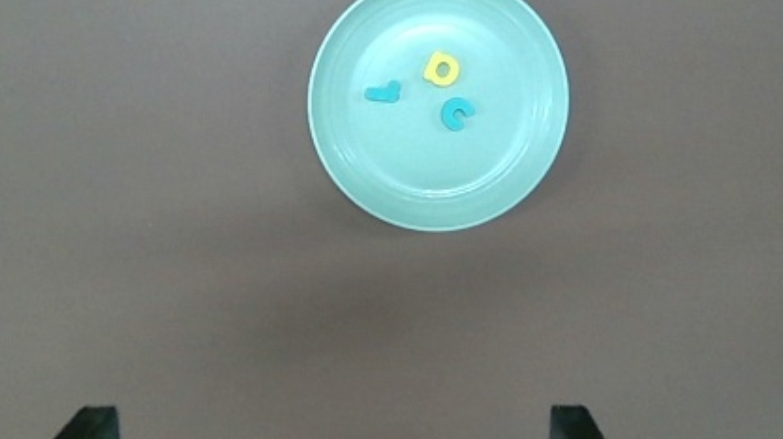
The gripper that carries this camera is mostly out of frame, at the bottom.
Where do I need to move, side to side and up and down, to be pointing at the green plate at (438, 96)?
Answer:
The offset is 2.1 inches right and 2.6 inches up.
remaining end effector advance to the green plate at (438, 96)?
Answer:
It's 16.2 inches.
